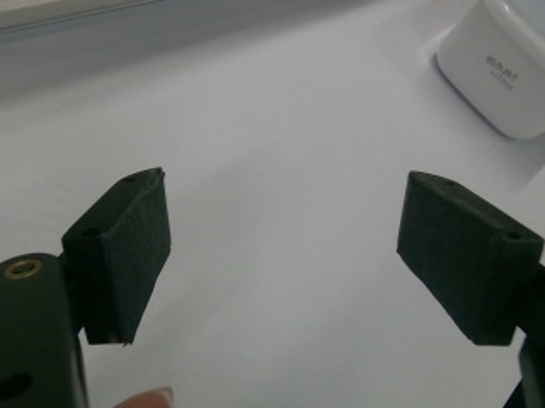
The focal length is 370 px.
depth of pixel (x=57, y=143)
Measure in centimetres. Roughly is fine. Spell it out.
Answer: eighteen centimetres
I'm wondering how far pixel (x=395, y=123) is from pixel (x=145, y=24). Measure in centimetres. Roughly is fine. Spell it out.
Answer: eighteen centimetres
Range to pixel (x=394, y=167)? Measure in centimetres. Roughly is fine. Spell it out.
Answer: twenty-five centimetres
